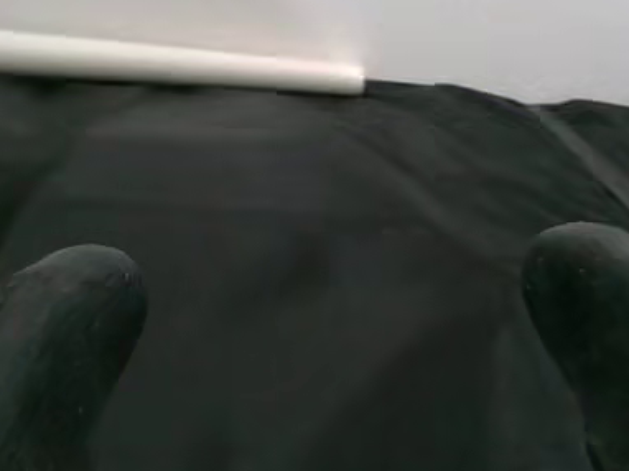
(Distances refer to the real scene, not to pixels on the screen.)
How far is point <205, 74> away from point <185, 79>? Roughly 2 centimeters
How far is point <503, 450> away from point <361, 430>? Roughly 5 centimeters
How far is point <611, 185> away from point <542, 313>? Roughly 41 centimeters
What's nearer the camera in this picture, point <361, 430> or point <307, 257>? Point <361, 430>
